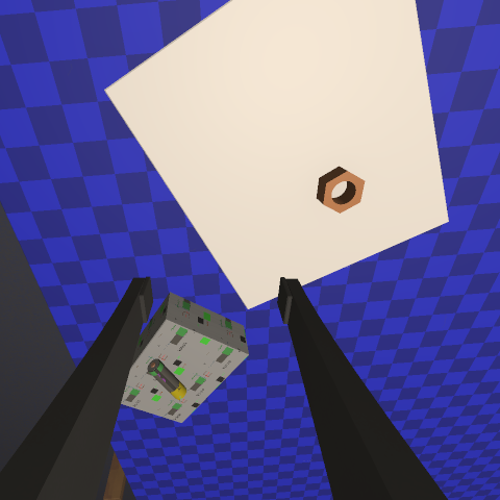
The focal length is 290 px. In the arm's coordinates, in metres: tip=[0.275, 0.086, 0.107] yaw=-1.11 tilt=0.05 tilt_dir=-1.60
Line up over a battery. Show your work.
Battery: pixel (167, 379)
Where the gripper would land: (211, 234)
Offset right in the picture ≈ -0.044 m
Offset up in the picture ≈ -0.145 m
Picture right, in the arm's axes = (cos(yaw), sin(yaw)) = (cos(-1.11), sin(-1.11)) = (0.445, -0.896)
Picture up, in the arm's axes = (-sin(yaw), cos(yaw)) = (0.896, 0.445)
Move = offset right × picture right + offset up × picture up = -0.044 × (0.445, -0.896) + (-0.145) × (0.896, 0.445) = (-0.149, -0.025) m
Target = tip + move = (0.275, 0.086) + (-0.149, -0.025) = (0.126, 0.061) m
Length of the move = √((-0.149)² + (-0.025)²) = 0.151 m
Already lined up (within 0.02 m)? 0.151 ≥ 0.02, so no
